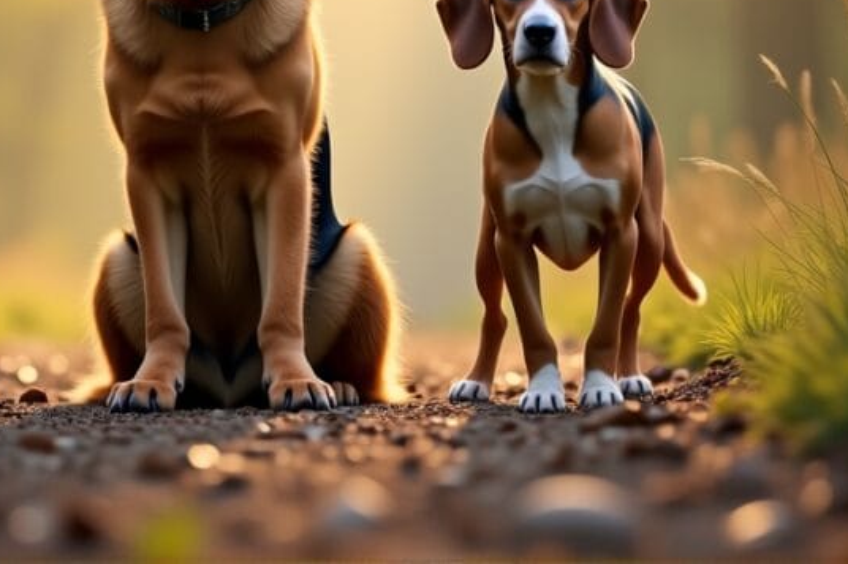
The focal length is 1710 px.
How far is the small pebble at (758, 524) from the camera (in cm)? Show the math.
Edge pixels: (723, 534), (791, 513)
True span ≈ 12.5 cm
Span in the image = √((791 - 723)² + (534 - 513)²) = 71 px
Depth = focal length × true span / span in the image = 1710 × 12.5 / 71 = 301.1 cm
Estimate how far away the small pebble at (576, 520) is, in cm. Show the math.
Edge pixels: (515, 509), (638, 523)
True span ≈ 21.4 cm
Span in the image = √((638 - 515)² + (523 - 509)²) = 124 px
Depth = focal length × true span / span in the image = 1710 × 21.4 / 124 = 295.1 cm
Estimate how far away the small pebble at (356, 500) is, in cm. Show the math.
Edge pixels: (324, 509), (391, 509)
True span ≈ 12.5 cm
Span in the image = 391 - 324 = 67 px
Depth = focal length × true span / span in the image = 1710 × 12.5 / 67 = 319.0 cm
